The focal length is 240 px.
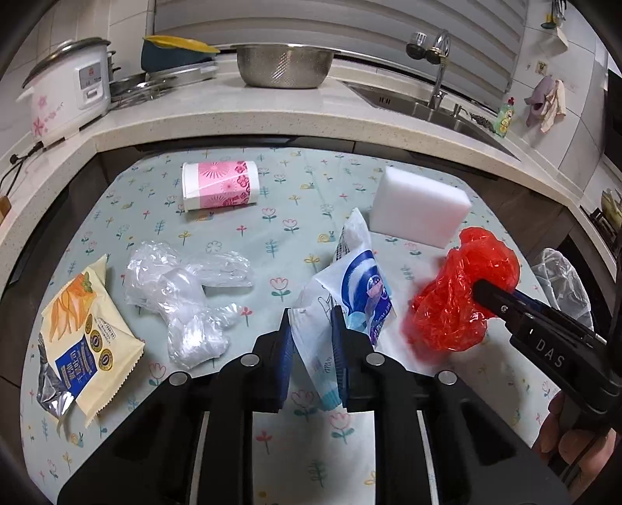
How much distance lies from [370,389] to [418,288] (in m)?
0.170

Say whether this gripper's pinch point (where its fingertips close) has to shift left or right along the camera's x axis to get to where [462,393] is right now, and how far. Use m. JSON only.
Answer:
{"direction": "right", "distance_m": 0.048}

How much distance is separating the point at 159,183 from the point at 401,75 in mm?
964

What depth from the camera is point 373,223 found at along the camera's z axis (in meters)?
0.252

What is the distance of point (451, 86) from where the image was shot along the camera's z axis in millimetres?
773

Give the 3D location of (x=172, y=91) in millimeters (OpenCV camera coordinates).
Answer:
(-375, -434, 452)

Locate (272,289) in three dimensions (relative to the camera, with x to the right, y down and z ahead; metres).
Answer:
(-0.033, 0.031, 0.197)

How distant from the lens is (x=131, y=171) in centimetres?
31.2

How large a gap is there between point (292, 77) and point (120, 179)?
410 millimetres

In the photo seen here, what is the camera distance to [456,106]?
0.716 meters

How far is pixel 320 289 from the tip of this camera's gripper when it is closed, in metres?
0.016

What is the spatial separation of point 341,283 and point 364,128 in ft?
1.042

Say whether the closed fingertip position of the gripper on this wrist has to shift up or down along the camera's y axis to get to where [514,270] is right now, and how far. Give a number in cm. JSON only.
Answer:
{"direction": "up", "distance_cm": 2.1}

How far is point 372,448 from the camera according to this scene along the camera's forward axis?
0.388ft

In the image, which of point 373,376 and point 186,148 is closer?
point 373,376

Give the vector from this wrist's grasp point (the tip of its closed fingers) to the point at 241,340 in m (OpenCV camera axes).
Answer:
(-0.052, 0.031, 0.034)

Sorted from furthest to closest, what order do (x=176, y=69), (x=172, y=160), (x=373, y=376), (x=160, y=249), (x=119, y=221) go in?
(x=176, y=69) → (x=172, y=160) → (x=119, y=221) → (x=160, y=249) → (x=373, y=376)

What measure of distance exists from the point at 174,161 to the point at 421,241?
1.274ft

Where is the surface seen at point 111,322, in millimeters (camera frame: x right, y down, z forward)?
(-139, 49, 118)

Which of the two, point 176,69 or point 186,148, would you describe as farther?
point 176,69

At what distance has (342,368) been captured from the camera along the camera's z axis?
0.258ft

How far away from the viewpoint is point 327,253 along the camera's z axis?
231 millimetres

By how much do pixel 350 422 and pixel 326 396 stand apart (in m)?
0.037

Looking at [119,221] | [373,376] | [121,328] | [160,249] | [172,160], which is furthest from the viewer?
[172,160]

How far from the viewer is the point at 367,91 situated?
0.712 meters

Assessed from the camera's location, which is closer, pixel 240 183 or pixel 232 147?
pixel 240 183

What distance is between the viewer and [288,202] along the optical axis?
0.911 ft
